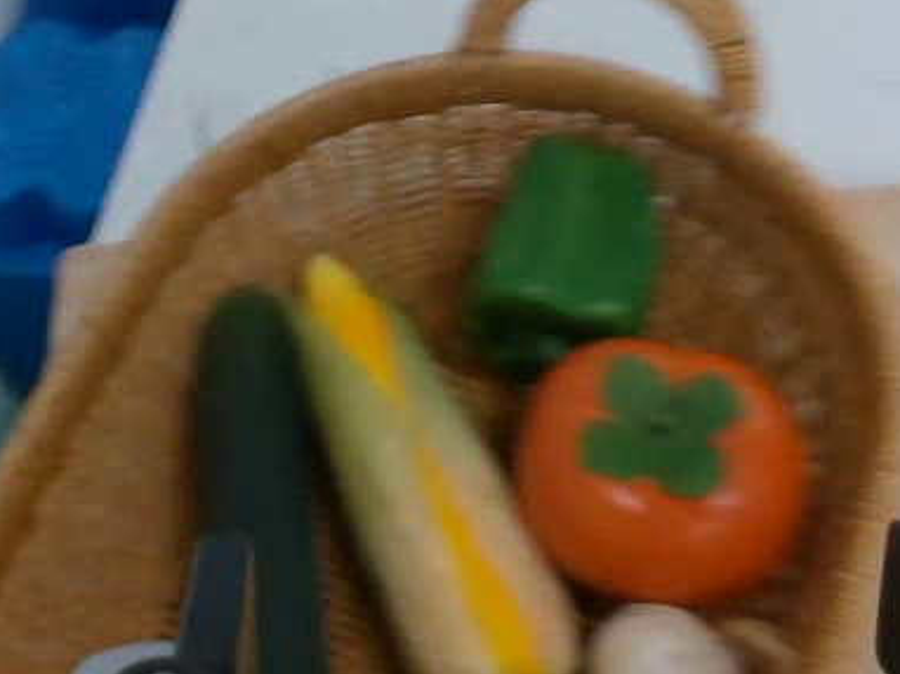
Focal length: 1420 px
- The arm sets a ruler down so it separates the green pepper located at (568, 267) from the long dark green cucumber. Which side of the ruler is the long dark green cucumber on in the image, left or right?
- left
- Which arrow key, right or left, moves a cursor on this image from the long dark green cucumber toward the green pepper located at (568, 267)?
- right
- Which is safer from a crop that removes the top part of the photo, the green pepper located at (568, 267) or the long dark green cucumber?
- the long dark green cucumber
